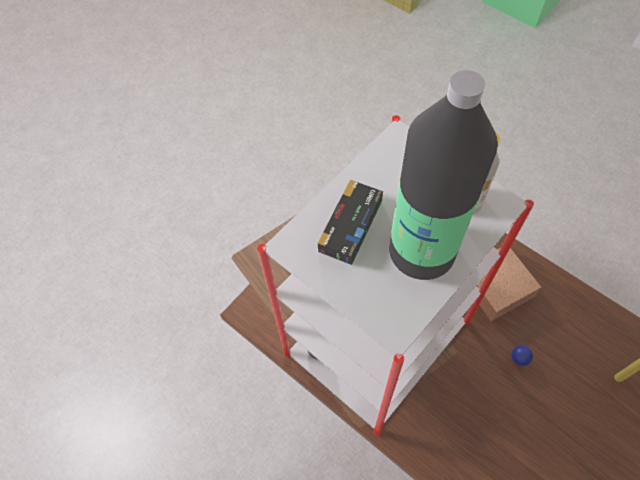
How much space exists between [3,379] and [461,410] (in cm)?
141.1

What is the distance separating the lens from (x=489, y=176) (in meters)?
0.732

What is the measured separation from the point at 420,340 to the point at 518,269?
427mm

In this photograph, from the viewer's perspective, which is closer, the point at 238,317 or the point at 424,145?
the point at 424,145

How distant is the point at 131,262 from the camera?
78.49 inches

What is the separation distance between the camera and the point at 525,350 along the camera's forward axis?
1.145 m

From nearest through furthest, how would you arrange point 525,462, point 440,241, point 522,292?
point 440,241
point 525,462
point 522,292

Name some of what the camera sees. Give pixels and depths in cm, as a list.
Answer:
- box (350, 222): 77.8 cm

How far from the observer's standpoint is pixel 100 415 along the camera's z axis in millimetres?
1756

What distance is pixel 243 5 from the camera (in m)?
2.571

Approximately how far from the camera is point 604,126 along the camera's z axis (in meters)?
2.210

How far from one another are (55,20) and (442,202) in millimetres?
2495

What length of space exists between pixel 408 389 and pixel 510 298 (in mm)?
272

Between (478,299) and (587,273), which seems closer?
(478,299)

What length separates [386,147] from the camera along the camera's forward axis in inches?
34.15

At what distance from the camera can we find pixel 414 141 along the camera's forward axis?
571 millimetres

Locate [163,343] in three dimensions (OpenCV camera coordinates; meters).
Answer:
(-0.487, 0.322, 1.856)

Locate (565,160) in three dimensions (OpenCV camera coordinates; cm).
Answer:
(88.1, -28.5, 214.3)
